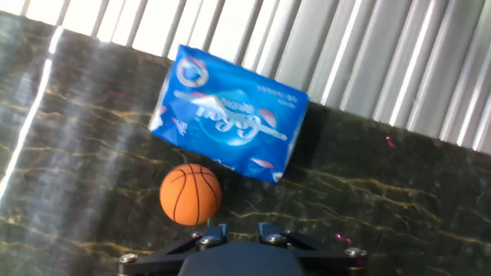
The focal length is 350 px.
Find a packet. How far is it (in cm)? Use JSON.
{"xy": [229, 114], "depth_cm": 32.6}
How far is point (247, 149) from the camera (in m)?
0.33
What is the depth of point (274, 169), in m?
0.34
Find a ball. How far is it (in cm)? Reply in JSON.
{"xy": [189, 188], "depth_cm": 32.4}
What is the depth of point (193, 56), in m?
0.34
